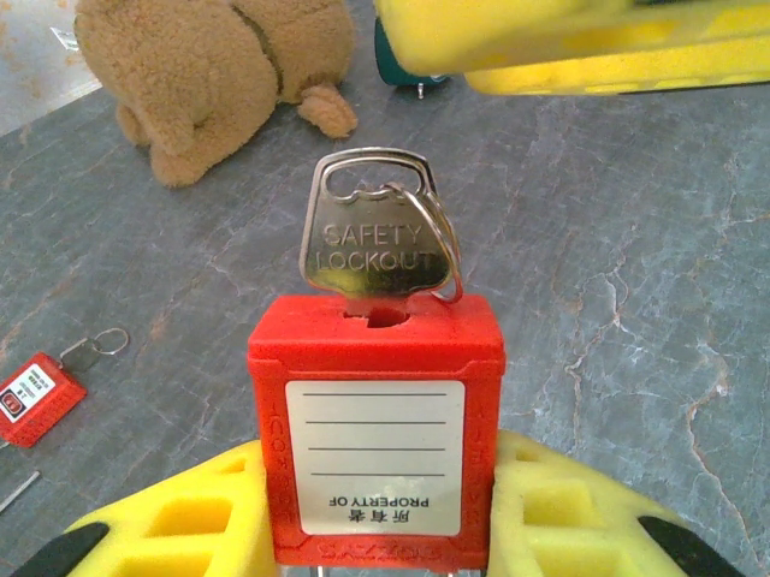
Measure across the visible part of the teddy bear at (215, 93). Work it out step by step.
Physical span: about 18.5 cm
Edge pixels: (112, 93), (341, 93)
Span in pixels = 341 - 112 = 229 px
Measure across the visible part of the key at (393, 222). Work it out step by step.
Physical span: about 2.1 cm
Edge pixels: (306, 222), (449, 222)
Span in pixels = 449 - 306 = 143 px
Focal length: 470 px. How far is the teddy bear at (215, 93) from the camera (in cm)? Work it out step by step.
Distance = focal length * physical span / span in pixels = 470 * 18.5 / 229 = 38.0 cm
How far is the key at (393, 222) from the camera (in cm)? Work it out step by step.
Distance = focal length * physical span / span in pixels = 470 * 2.1 / 143 = 6.9 cm
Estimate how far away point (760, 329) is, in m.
0.29
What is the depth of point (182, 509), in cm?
6.7
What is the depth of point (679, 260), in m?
0.32
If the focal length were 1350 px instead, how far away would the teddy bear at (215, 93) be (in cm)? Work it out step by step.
Distance = focal length * physical span / span in pixels = 1350 * 18.5 / 229 = 109.1 cm
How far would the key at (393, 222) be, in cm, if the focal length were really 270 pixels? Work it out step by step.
Distance = focal length * physical span / span in pixels = 270 * 2.1 / 143 = 4.0 cm
